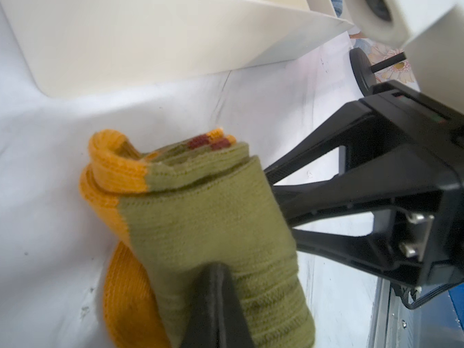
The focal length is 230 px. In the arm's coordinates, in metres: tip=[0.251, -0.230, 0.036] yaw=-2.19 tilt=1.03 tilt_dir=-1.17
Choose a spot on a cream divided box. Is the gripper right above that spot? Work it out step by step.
Cream divided box: pixel (121, 18)
Where the gripper would land: (174, 274)
Gap right in the image: about -0.057 m
Gap up in the image: about 0.070 m
Image right, in the arm's axes = (cos(yaw), sin(yaw)) = (cos(-2.19), sin(-2.19)) = (-0.580, -0.814)
Image up, in the arm's axes = (-sin(yaw), cos(yaw)) = (0.814, -0.580)
Move = gap right * image right + gap up * image up = -0.057 * (-0.580, -0.814) + 0.070 * (0.814, -0.580) = (0.090, 0.006) m
Target = tip + move = (0.251, -0.230) + (0.090, 0.006) = (0.341, -0.224) m
Distance to move = sqrt(0.090^2 + 0.006^2) = 0.090 m
Lined up (within 0.02 m)? 0.090 >= 0.02, so no
